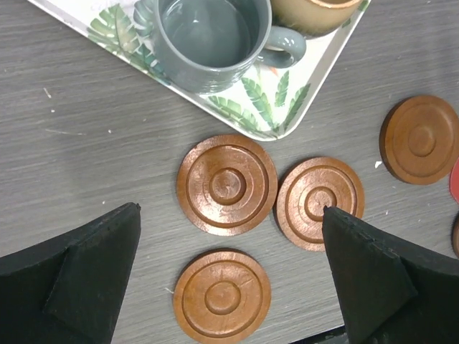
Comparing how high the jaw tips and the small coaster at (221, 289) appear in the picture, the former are higher.
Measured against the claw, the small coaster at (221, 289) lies left.
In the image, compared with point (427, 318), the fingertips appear higher.
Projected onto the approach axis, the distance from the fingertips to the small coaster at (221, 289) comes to 4 cm.
